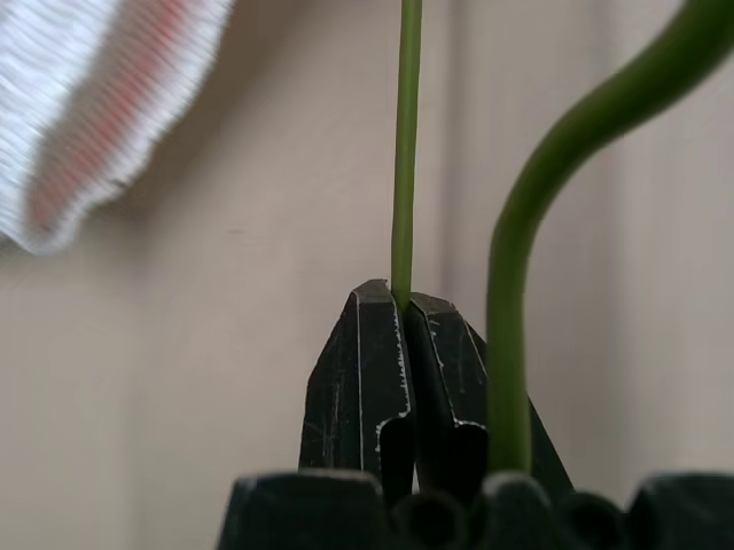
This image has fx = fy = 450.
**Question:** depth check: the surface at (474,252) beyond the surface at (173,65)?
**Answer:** yes

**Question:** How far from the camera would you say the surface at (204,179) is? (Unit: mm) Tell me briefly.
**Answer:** 144 millimeters, roughly.

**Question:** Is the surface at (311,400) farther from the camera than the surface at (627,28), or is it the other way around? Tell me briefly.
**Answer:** The farther one is the surface at (627,28).

